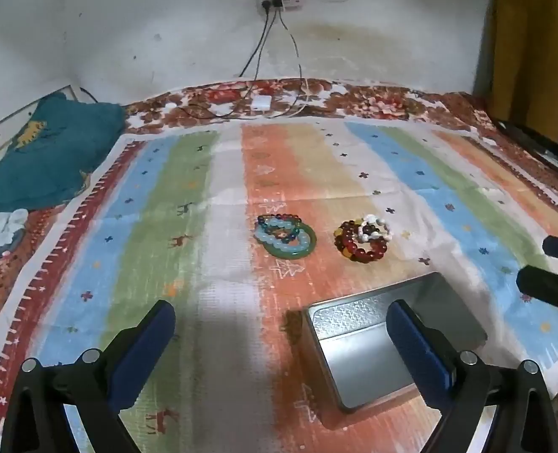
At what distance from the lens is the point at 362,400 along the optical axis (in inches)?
7.25

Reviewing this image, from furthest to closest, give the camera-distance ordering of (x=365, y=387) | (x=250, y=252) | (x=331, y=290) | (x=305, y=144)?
(x=305, y=144) → (x=250, y=252) → (x=331, y=290) → (x=365, y=387)

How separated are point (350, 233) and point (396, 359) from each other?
0.19 meters

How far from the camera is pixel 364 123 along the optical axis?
77.8cm

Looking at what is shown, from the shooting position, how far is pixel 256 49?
2.916 ft

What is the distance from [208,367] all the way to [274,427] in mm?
83

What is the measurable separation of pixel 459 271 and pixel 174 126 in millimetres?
854

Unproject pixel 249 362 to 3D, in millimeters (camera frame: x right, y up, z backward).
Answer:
(-28, -127, -218)

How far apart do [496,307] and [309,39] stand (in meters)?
1.10

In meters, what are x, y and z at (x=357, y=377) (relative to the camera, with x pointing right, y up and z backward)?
(0.072, -0.139, -0.203)

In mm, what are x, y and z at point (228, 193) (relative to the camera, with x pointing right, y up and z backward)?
(-89, 58, -449)

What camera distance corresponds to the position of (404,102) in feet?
3.01

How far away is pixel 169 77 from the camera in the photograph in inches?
35.79

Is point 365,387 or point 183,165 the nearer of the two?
point 365,387

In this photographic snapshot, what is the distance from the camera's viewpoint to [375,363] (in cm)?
21.2

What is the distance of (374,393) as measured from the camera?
188 millimetres

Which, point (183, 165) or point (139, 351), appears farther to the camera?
point (183, 165)

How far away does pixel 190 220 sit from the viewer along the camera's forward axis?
1.278ft

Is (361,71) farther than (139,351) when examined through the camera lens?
Yes

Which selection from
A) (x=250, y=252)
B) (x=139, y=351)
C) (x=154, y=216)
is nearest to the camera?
(x=139, y=351)

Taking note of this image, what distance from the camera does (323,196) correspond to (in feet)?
1.46

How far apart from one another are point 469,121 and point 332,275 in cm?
112.1

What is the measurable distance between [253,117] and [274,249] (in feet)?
1.99
